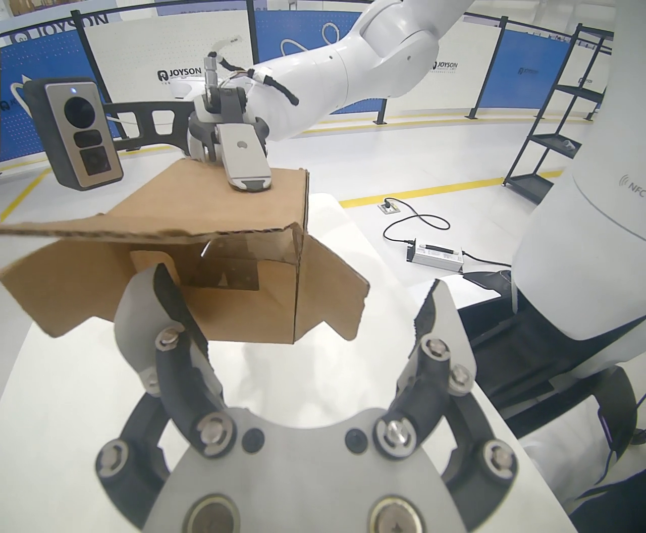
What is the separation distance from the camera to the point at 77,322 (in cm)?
9.2

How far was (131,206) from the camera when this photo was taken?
3.81 inches

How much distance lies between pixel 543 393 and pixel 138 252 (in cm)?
97.3

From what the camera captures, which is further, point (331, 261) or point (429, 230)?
point (429, 230)

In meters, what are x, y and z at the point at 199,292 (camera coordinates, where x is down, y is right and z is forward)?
(0.011, -0.055, 0.121)

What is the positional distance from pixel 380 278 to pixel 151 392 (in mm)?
405

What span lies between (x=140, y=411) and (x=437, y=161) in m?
2.775

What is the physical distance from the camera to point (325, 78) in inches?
11.17

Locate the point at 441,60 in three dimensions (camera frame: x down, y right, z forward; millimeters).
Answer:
(-2592, 1634, 2792)

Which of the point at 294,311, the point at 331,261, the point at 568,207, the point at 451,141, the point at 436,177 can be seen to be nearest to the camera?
the point at 331,261

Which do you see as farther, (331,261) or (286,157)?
(286,157)

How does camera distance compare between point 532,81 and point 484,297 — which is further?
point 532,81

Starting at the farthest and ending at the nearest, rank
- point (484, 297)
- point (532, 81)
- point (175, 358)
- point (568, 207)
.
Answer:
1. point (532, 81)
2. point (484, 297)
3. point (568, 207)
4. point (175, 358)

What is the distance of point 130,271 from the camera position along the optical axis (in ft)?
0.338

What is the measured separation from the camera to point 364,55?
296mm

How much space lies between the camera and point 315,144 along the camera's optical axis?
2.596 m

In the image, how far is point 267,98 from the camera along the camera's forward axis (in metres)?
0.252

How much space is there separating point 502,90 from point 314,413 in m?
4.829

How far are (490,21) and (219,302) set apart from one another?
4520mm

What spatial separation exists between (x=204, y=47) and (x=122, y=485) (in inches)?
121.55

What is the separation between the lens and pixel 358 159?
7.564 ft

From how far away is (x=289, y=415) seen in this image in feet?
0.902

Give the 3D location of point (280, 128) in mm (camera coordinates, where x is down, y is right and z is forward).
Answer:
(-170, -34, 284)
